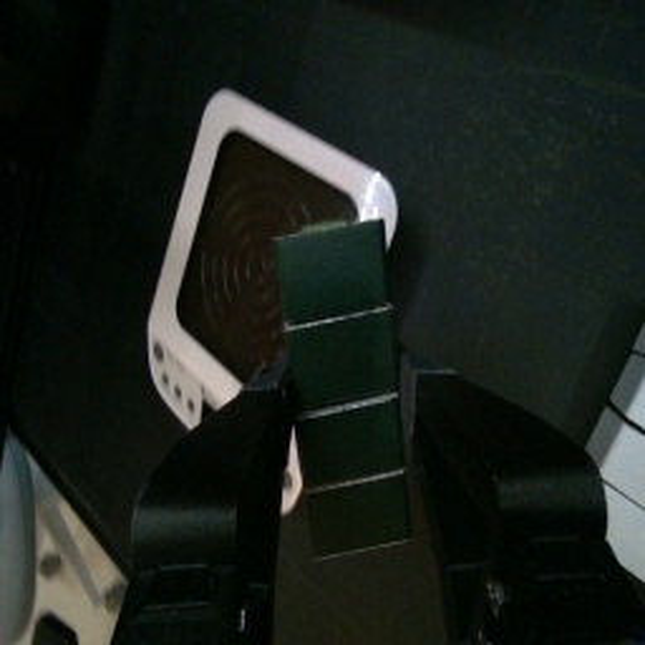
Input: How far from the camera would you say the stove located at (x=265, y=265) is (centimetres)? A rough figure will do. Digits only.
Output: 25
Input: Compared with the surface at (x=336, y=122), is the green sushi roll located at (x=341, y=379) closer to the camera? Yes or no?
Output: yes
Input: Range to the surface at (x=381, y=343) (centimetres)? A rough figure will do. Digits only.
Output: 13
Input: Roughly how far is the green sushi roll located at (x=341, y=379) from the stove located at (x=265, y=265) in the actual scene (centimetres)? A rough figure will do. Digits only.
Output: 14
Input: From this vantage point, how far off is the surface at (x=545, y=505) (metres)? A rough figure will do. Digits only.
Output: 0.07
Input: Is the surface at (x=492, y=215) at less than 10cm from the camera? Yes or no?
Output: no
